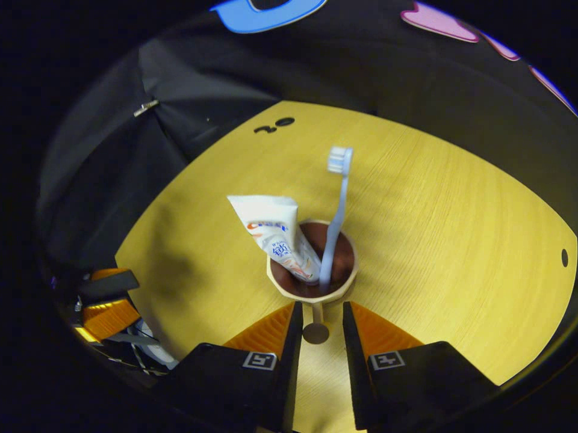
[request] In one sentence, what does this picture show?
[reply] A wide-angle wrist view shows a gripper with black and orange fingers near a cup holding a toothbrush and a toothpaste tube on a light wooden table.
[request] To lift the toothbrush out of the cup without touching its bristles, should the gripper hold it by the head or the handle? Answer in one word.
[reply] Handle
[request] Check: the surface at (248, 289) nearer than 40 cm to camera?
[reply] yes
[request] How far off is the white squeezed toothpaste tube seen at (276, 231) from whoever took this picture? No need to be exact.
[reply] 12 cm from the camera.
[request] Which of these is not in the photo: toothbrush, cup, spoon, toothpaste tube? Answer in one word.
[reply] Spoon
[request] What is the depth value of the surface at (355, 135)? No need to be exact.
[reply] It's roughly 36 cm from the lens.
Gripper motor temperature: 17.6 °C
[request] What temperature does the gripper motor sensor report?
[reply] The gripper motor sensor reports 17.6 °C.
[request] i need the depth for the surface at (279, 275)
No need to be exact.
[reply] 17 cm from the camera.
